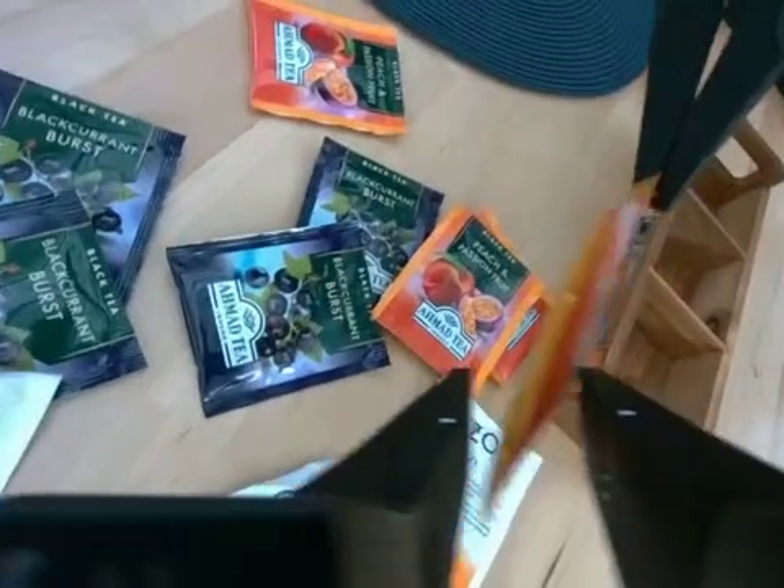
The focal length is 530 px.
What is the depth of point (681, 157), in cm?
11.8
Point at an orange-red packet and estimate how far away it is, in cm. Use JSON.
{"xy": [327, 75], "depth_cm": 26.3}
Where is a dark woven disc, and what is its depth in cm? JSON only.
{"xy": [559, 46], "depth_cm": 37.0}
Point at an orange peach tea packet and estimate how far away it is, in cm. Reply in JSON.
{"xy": [461, 294], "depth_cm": 26.8}
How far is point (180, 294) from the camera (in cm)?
19.8
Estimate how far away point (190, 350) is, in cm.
19.7
